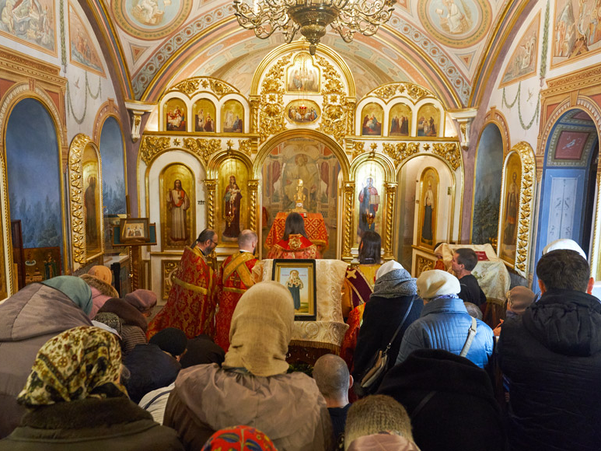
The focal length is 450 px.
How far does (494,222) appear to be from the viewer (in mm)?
8082

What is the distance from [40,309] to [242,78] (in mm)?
11348

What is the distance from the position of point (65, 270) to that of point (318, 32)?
4.69 m

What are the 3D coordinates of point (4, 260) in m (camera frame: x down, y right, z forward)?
(0.38, -3.24, 4.94)

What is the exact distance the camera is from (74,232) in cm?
650

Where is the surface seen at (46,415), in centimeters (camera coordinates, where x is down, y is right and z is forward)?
(59, -79, 139)

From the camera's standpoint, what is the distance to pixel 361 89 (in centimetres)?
1264

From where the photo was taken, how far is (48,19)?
5888 mm

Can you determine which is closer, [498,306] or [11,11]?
[11,11]

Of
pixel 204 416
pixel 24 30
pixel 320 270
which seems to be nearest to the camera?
pixel 204 416

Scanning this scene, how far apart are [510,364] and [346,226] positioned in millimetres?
7263

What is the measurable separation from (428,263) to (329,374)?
756cm

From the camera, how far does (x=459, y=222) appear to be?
8.79m

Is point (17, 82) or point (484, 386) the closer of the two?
point (484, 386)

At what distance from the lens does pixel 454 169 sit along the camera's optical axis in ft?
29.1

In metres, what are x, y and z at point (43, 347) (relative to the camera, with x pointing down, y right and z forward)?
(0.40, -0.84, 1.46)

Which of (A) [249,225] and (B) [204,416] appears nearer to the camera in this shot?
(B) [204,416]

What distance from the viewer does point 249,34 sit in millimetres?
9160

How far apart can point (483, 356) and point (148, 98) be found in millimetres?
7905

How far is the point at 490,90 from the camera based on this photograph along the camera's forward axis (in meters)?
7.95

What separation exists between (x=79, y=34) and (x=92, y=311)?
17.5ft

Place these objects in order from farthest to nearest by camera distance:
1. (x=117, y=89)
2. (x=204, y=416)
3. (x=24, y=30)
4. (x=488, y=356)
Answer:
(x=117, y=89) > (x=24, y=30) > (x=488, y=356) > (x=204, y=416)

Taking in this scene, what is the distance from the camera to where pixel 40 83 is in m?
5.74
